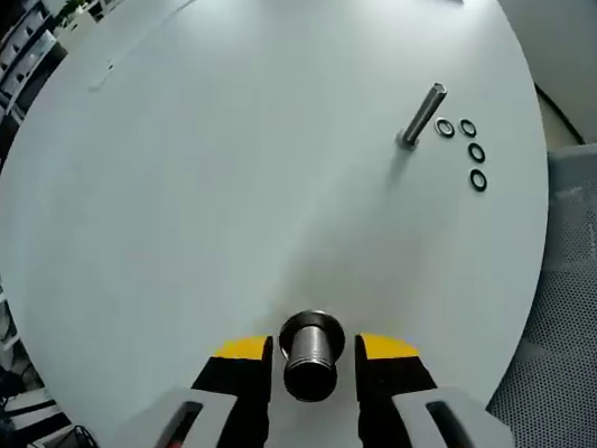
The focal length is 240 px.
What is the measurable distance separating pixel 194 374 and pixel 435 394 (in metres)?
0.157

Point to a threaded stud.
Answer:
[421, 114]

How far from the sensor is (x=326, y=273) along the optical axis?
14.5 cm

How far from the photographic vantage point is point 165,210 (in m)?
0.161

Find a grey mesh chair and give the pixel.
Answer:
[593,296]

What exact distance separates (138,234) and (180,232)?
4.4 centimetres

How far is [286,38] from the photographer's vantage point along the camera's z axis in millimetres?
194

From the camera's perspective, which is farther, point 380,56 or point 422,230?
point 380,56

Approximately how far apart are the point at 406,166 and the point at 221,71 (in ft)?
0.624

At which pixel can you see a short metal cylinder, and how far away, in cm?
[313, 346], 8.7 cm

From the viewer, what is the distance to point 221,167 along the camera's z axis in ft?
0.539

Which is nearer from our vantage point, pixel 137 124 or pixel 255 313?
pixel 255 313

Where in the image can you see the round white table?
(217,161)

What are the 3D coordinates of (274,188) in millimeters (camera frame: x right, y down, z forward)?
(-16, -24, 158)

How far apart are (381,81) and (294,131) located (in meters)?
0.097

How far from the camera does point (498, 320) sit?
0.128 metres

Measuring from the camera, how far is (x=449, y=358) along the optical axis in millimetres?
126

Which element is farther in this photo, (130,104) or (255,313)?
(130,104)

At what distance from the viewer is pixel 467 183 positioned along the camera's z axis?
0.152 metres

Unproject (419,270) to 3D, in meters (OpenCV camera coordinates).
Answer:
(0.081, 0.031, 0.142)

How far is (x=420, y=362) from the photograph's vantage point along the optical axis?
69 mm
